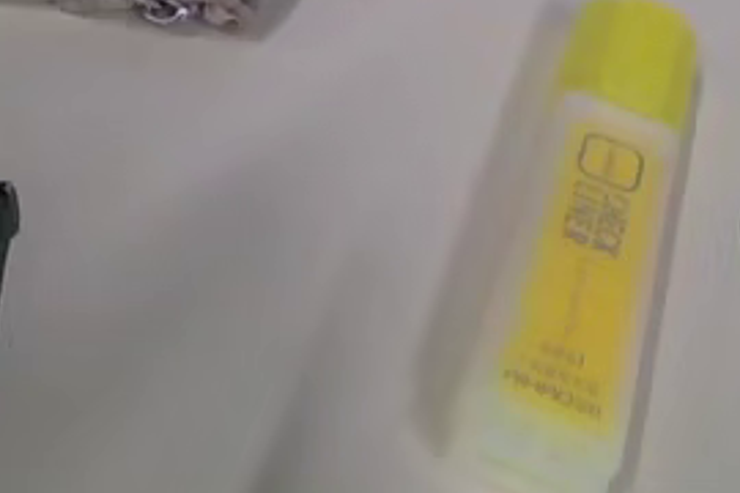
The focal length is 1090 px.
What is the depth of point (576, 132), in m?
0.203
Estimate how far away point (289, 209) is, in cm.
19.1
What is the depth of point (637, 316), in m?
0.180
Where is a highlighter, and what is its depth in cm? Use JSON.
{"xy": [549, 390], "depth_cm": 16.7}
